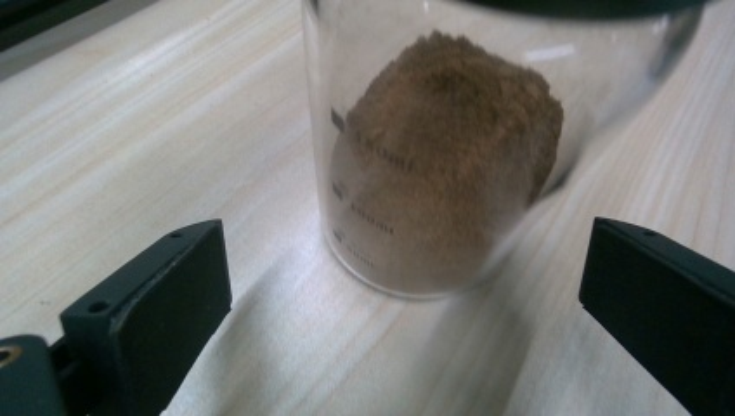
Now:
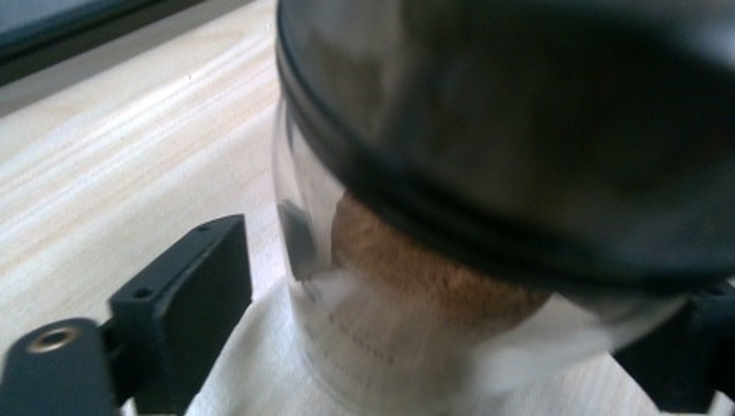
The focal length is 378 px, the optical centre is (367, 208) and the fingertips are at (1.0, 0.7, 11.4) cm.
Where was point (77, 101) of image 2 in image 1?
[106, 44]
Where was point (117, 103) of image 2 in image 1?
[142, 45]
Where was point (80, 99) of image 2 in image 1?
[109, 43]
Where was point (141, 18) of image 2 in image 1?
out of view
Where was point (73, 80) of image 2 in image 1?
[101, 26]
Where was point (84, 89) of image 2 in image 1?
[111, 33]
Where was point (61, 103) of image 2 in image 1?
[91, 47]
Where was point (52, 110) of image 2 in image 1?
[84, 53]
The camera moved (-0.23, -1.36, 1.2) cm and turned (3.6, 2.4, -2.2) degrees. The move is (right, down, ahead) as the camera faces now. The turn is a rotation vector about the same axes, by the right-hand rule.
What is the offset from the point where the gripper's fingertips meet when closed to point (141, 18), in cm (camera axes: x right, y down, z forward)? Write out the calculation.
Match in image 1: out of view, so can't triangulate
Depth by eye ≈ 15.3 cm
Right of the camera ≈ -9.3 cm
Down from the camera ≈ -7.8 cm
Offset = (right, down, depth) - fingertips = (-9.3, -7.8, 15.3) - (1.0, 0.7, 11.4) = (-10.3, -8.5, 3.9) cm
Between the fingers? no
